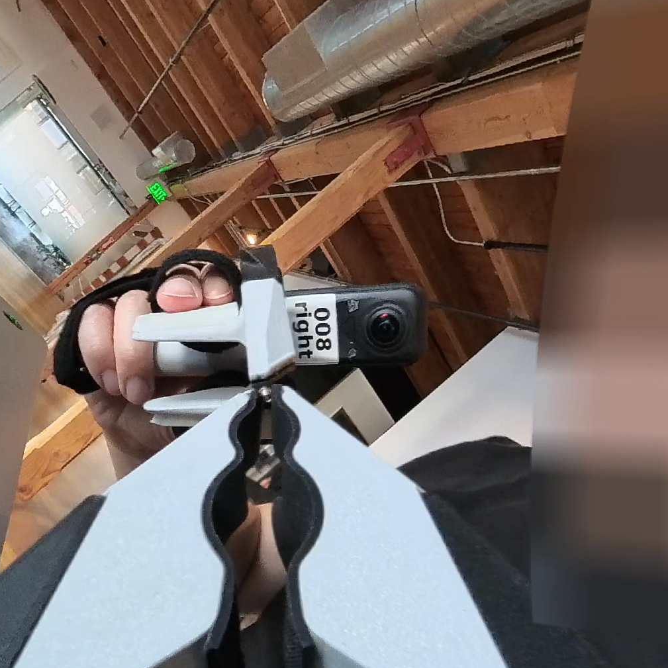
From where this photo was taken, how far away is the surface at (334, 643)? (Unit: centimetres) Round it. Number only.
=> 6
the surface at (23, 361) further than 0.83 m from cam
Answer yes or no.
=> no
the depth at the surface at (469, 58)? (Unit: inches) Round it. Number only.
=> 117
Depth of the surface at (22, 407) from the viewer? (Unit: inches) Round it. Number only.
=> 20
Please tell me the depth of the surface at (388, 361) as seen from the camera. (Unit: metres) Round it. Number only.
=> 0.31
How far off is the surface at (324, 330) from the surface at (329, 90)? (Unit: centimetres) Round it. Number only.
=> 329
